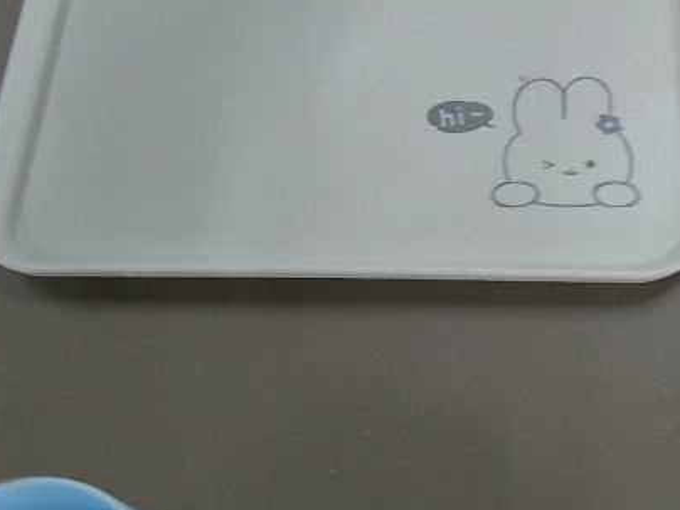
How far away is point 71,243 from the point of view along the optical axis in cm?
33.9

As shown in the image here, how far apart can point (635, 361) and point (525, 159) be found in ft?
0.31

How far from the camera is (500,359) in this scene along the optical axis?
0.961 ft

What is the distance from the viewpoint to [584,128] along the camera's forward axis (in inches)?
12.81

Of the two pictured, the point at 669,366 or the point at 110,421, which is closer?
the point at 669,366

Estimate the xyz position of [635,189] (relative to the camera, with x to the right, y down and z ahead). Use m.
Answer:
(0.121, -0.027, 0.311)

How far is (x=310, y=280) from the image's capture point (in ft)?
1.04

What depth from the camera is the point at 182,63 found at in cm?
36.8

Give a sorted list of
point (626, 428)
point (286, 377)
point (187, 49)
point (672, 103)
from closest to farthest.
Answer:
point (626, 428) → point (286, 377) → point (672, 103) → point (187, 49)

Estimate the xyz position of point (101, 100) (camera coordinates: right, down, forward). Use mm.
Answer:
(-106, -69, 366)

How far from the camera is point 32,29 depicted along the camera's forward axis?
0.38m

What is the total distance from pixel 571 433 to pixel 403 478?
0.212ft

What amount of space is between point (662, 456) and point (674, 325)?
5.1 centimetres

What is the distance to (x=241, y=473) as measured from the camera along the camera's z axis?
0.954 feet

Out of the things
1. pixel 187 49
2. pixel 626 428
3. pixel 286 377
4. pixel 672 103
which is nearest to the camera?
pixel 626 428

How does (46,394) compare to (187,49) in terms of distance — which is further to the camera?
(187,49)

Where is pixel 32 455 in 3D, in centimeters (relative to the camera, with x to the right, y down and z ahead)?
(-11.7, 7.7, 30.6)

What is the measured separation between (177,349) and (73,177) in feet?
0.31

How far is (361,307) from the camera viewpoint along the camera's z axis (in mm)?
310

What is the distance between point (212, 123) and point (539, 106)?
142mm

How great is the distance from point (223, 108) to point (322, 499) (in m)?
0.18

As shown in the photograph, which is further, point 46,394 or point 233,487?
point 46,394

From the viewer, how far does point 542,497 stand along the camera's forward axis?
271 mm
